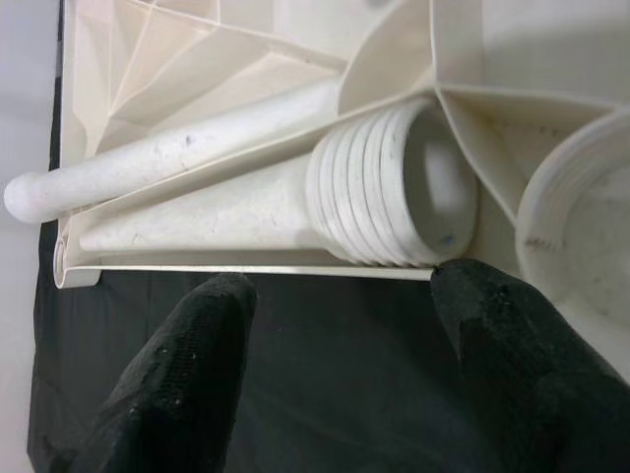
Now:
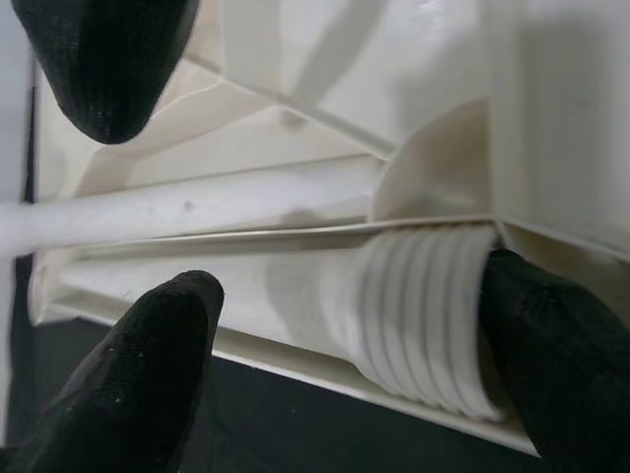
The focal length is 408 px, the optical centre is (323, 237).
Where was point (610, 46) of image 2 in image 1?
out of view
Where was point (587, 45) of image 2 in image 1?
out of view
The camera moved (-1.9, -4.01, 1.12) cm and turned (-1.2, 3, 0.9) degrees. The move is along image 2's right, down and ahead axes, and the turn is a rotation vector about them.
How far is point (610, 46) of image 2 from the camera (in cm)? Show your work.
Match in image 1: out of view, so can't triangulate
Depth by eye ≈ 9.9 cm
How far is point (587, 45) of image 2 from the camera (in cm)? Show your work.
Match in image 1: out of view, so can't triangulate
Depth by eye ≈ 10.2 cm
